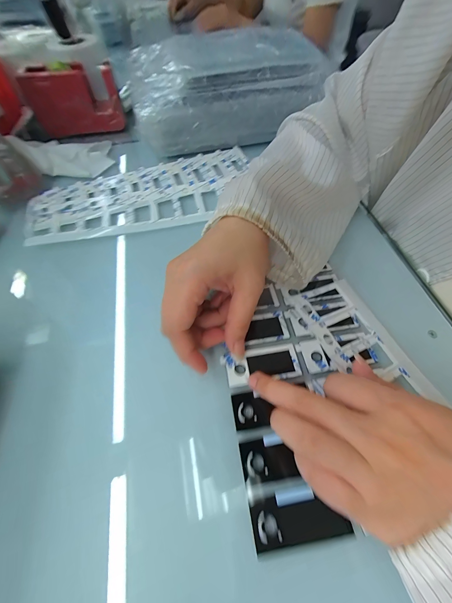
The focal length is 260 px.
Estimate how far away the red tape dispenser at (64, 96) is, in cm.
40.6
